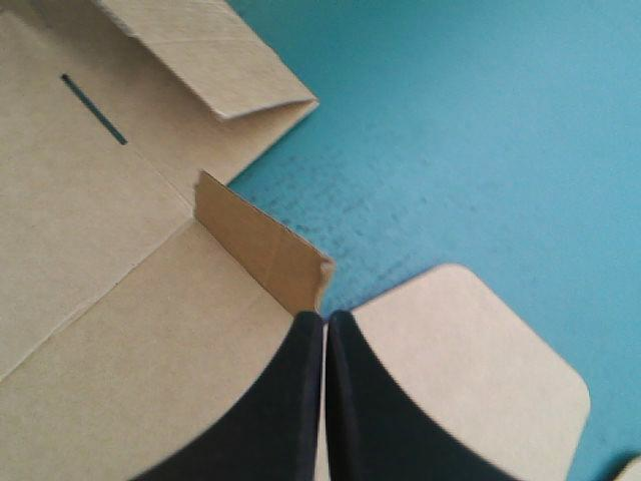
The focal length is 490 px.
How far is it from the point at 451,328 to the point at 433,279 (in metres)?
0.031

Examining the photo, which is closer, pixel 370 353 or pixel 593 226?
pixel 370 353

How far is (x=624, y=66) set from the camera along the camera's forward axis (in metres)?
0.348

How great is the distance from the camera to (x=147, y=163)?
0.301 metres

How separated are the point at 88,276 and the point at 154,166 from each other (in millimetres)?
74

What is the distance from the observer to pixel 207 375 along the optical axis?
0.925 ft

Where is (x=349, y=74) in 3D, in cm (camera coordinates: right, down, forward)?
(2.0, -9.4, 32.6)

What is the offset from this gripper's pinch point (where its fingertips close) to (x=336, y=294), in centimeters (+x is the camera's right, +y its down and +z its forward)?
(0.9, 1.4, 17.6)

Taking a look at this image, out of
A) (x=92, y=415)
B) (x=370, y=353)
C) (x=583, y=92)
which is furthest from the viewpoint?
(x=583, y=92)

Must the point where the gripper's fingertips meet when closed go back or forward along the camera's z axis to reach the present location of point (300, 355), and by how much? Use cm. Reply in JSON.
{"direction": "back", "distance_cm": 2.7}

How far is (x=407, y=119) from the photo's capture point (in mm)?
324

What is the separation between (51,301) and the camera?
28.2 centimetres

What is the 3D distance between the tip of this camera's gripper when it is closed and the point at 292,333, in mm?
20

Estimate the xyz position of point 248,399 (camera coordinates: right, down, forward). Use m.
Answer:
(-0.011, 0.030, 0.081)

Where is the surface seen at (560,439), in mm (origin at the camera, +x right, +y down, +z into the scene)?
(142, 131, 294)

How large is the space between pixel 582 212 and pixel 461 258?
0.087m

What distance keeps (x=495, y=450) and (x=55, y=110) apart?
0.329m

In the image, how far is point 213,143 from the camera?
0.308 metres

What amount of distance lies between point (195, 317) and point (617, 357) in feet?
0.842

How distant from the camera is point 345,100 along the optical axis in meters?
0.322

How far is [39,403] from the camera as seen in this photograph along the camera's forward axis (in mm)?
272

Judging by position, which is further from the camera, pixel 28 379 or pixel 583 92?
pixel 583 92

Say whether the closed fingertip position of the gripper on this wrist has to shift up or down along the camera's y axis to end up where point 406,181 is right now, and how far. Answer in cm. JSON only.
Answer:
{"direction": "up", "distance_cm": 5.5}

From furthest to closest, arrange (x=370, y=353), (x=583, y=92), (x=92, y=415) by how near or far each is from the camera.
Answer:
(x=583, y=92)
(x=92, y=415)
(x=370, y=353)

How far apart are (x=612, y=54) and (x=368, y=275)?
0.771ft

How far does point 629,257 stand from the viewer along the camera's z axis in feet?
1.050
